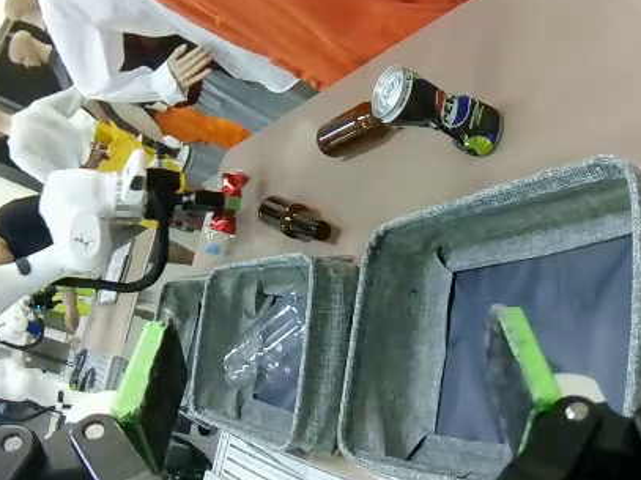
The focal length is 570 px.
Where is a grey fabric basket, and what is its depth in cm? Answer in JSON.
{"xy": [235, 285], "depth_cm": 83.7}
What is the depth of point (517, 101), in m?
0.57
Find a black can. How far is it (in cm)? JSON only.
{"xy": [403, 99], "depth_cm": 51.6}
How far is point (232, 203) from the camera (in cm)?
113.3
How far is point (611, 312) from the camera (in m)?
0.38
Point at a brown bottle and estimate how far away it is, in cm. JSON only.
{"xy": [351, 131], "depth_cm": 77.2}
